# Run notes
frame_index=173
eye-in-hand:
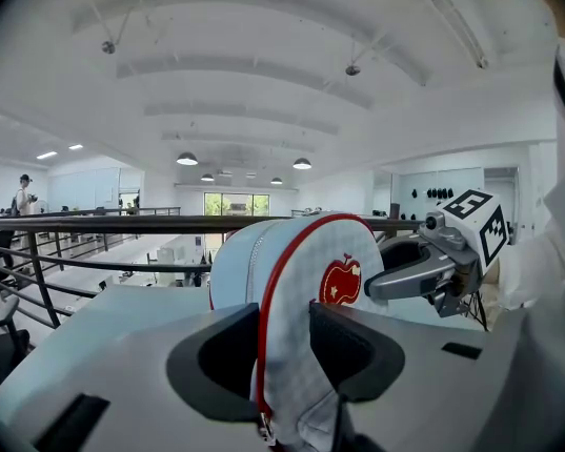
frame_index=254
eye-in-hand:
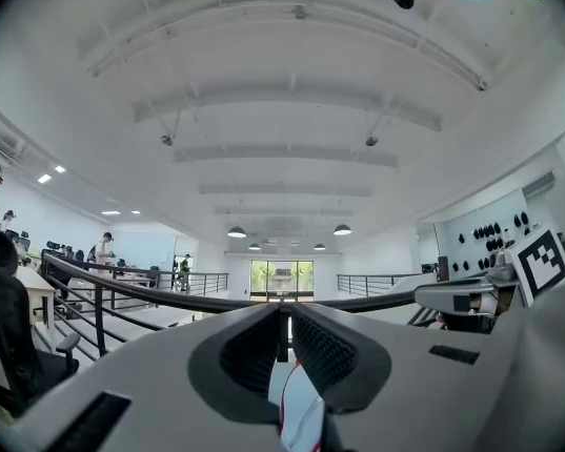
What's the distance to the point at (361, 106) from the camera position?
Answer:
2.09 m
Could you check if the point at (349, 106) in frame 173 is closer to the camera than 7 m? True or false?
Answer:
True
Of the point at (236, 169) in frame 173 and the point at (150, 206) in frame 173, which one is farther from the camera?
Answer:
The point at (236, 169) in frame 173
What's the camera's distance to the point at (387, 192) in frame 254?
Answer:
4.27 m
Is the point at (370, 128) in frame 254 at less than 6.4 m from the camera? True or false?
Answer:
True
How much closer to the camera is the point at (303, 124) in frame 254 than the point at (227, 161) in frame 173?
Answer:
3.95 m
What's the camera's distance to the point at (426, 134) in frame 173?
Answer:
2.17 m
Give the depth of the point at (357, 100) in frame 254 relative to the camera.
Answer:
2.06 m
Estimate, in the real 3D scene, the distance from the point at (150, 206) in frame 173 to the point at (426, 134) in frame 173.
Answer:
8.24 m
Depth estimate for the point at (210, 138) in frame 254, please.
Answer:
3.13 m
